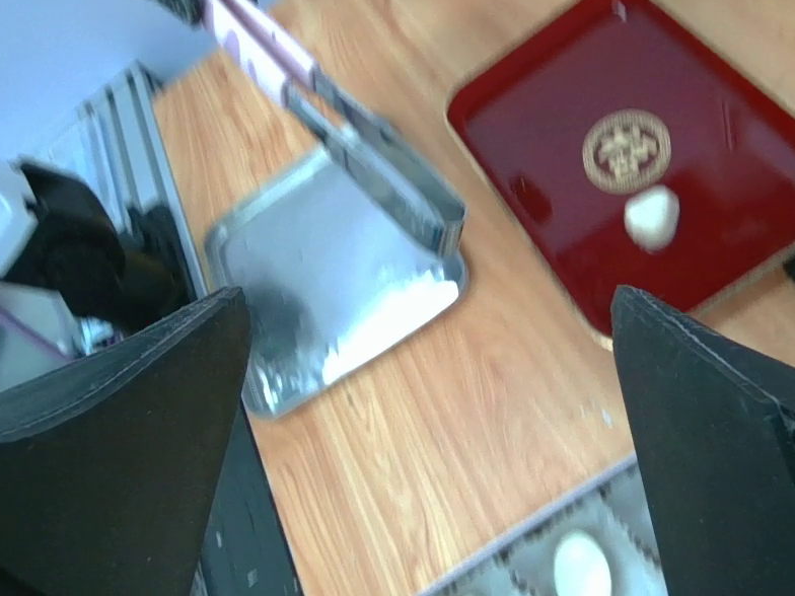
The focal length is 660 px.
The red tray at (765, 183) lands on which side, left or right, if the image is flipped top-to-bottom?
right
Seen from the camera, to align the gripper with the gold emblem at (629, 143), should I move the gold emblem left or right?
left
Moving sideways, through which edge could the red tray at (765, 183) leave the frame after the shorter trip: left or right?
right
